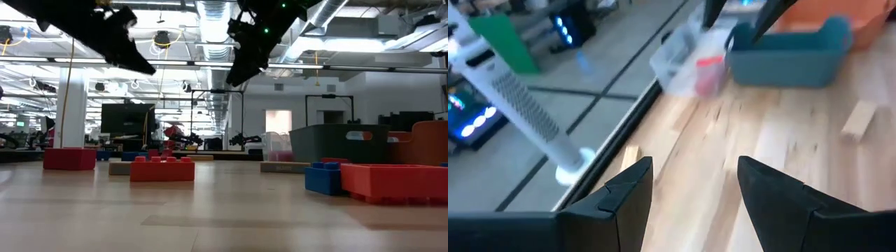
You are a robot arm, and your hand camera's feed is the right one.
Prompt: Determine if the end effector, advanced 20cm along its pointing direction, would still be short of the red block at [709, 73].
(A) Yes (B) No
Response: A

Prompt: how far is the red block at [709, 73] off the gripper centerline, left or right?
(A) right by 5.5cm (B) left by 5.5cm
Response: A

